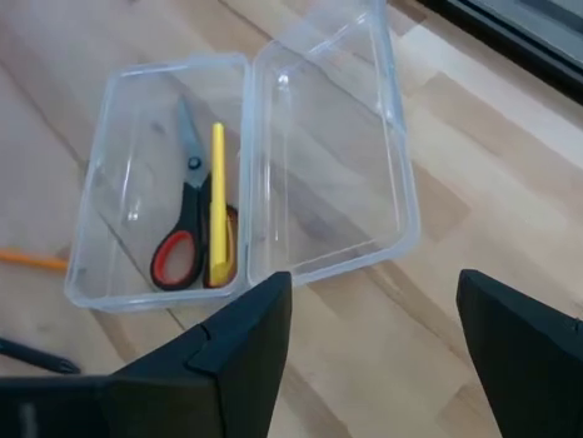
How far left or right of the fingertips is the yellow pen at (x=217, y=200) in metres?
0.110 left
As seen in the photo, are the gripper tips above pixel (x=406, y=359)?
Yes
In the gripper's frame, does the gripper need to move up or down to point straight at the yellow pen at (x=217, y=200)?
down
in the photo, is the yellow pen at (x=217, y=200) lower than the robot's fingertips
No
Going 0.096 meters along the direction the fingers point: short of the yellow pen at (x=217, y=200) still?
Yes
